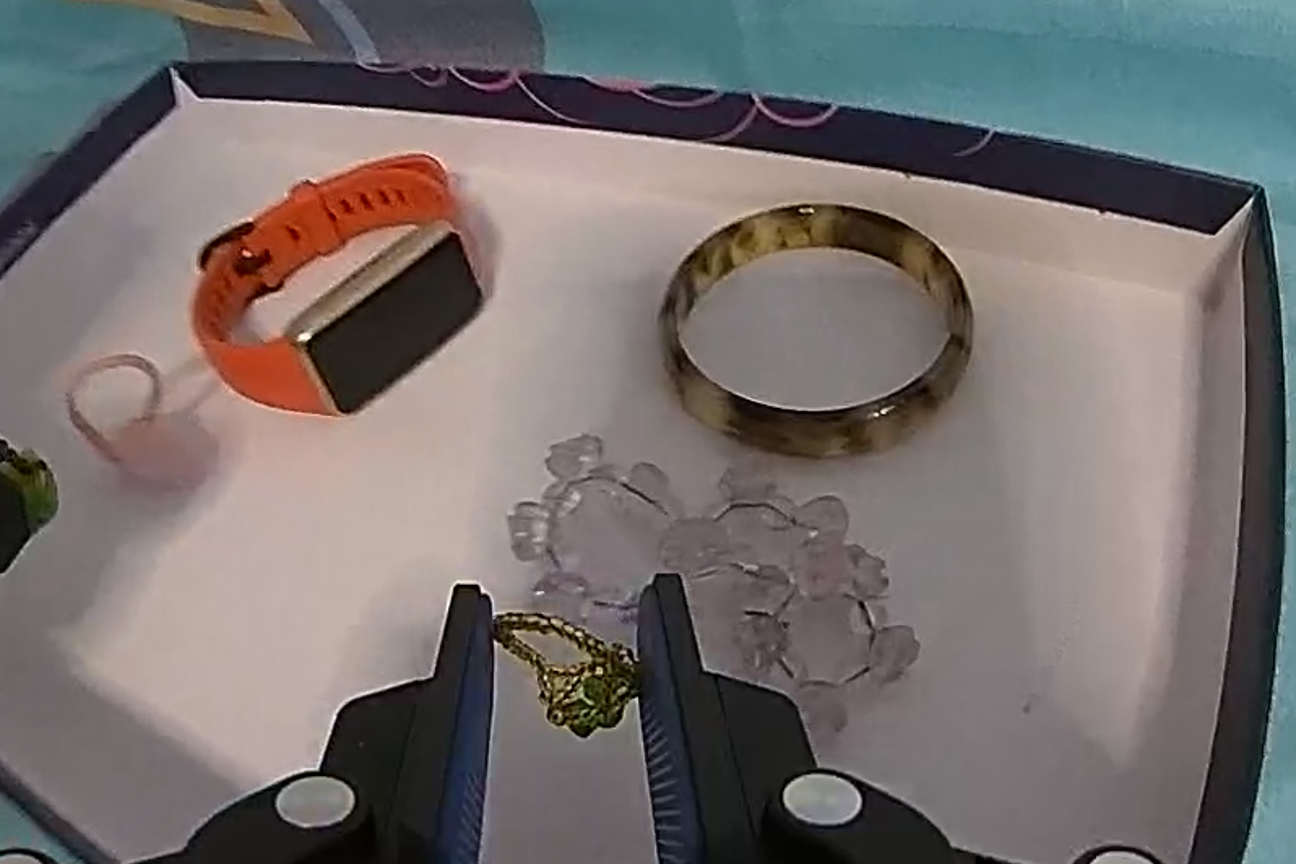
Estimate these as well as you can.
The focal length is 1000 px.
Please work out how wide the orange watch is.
6.2 centimeters
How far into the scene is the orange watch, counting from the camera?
20.1 centimeters
